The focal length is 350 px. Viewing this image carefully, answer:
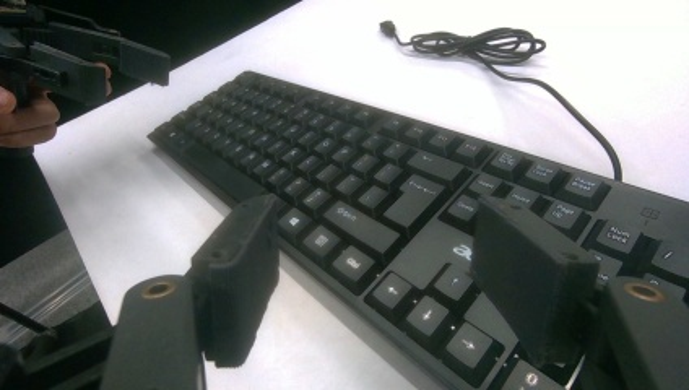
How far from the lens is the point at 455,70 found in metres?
0.310

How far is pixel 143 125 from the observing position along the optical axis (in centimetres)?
38.6

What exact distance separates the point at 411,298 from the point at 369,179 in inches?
3.19

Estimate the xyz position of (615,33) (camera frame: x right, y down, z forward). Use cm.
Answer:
(22.5, -13.5, 29.0)

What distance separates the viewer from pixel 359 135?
0.239 metres

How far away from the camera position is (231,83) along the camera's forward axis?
36.5 centimetres

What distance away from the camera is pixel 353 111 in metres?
0.264

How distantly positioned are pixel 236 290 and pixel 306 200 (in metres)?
0.138

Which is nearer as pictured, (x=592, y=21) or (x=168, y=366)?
(x=168, y=366)

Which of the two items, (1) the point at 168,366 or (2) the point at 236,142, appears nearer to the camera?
(1) the point at 168,366

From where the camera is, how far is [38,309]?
44.59 inches

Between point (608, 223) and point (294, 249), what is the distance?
145mm

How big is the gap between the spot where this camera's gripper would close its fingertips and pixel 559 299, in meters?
0.058

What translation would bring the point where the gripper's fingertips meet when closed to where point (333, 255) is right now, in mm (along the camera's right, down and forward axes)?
(-14, 22, 65)

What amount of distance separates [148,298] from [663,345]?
0.269 feet

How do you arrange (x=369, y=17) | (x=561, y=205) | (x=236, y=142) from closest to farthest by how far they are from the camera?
(x=561, y=205) → (x=236, y=142) → (x=369, y=17)

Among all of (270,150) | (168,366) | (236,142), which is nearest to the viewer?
(168,366)

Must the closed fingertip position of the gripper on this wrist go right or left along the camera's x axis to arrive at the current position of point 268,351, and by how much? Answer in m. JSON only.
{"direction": "left", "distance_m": 0.044}

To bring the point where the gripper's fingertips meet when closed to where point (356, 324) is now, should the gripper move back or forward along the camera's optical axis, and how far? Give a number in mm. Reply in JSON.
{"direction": "forward", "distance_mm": 52}

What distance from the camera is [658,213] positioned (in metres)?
0.148

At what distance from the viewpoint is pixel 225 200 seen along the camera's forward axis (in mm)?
244

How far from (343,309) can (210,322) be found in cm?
10.9

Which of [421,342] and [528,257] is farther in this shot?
[421,342]

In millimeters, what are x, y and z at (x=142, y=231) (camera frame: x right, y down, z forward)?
(-146, 26, 255)

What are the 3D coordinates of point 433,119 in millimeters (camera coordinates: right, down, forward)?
(68, -58, 266)

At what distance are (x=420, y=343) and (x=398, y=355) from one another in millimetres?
18

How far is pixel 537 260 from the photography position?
68 mm
